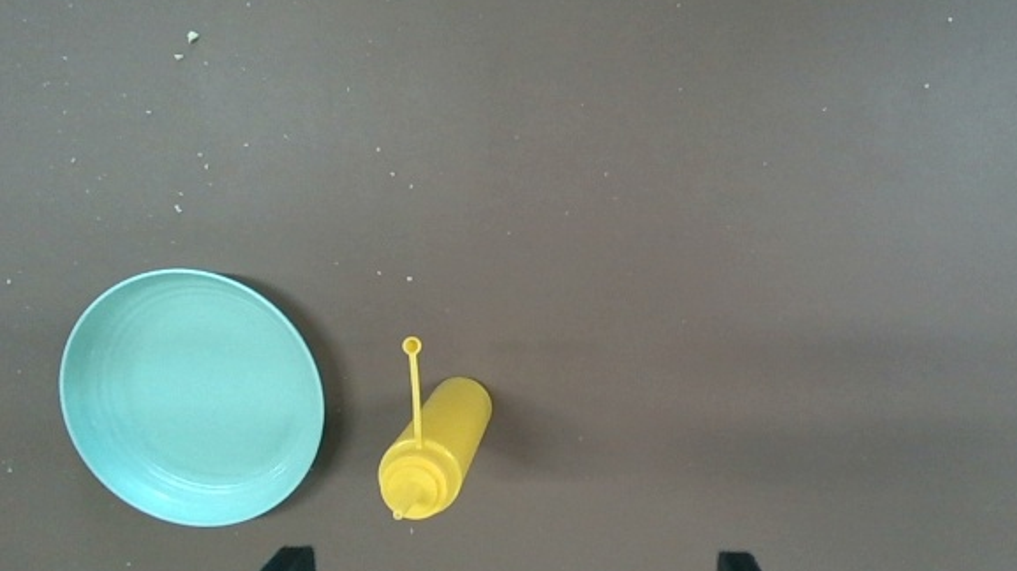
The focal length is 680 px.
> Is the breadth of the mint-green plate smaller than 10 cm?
No
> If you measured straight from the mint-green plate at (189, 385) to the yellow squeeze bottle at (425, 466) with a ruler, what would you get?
The distance is about 26.1 cm.
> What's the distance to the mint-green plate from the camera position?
Depth: 52.2 cm.
